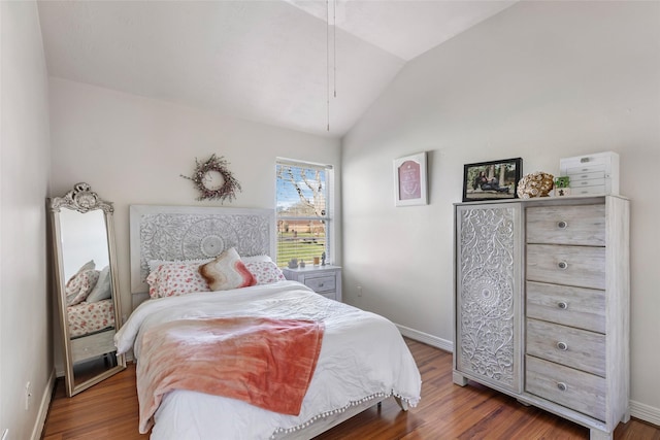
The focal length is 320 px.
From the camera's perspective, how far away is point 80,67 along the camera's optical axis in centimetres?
276

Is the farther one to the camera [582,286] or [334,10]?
[334,10]

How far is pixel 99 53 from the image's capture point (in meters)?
2.69

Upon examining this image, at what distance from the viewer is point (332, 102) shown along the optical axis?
390cm

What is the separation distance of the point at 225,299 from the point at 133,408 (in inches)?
37.6

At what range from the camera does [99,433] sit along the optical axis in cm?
203

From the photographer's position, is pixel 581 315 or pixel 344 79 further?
pixel 344 79

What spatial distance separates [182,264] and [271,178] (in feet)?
4.88

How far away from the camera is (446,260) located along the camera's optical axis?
327 cm

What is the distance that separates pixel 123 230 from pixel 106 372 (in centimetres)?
126

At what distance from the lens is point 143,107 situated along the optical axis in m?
3.21

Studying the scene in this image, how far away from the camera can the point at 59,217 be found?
258cm

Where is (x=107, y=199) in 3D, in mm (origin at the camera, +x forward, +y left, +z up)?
(3027, 2084, 193)

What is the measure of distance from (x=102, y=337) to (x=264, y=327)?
1.78 metres

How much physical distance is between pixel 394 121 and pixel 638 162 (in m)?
2.25

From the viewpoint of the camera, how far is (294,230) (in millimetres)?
4352

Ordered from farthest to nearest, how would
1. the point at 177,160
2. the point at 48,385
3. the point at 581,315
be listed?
1. the point at 177,160
2. the point at 48,385
3. the point at 581,315

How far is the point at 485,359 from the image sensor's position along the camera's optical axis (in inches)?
96.8

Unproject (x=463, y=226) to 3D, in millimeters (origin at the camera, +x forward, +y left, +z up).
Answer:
(2617, -1083, -50)

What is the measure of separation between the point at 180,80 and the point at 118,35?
1.99 feet

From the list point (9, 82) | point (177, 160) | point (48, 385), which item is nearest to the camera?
point (9, 82)

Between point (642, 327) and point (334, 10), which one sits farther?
point (334, 10)

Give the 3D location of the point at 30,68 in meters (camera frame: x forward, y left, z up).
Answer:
(2.03, 1.88, 0.95)
